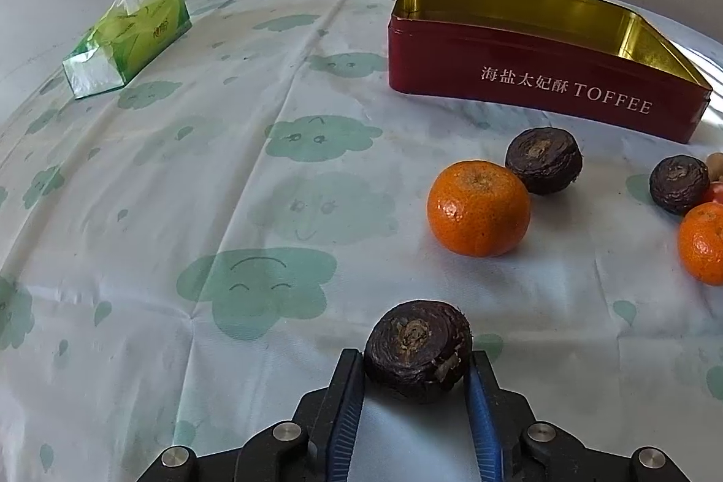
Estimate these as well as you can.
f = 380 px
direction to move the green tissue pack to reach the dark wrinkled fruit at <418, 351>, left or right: right
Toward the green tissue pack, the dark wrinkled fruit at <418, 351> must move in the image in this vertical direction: up.
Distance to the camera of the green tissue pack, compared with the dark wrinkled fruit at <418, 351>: farther.
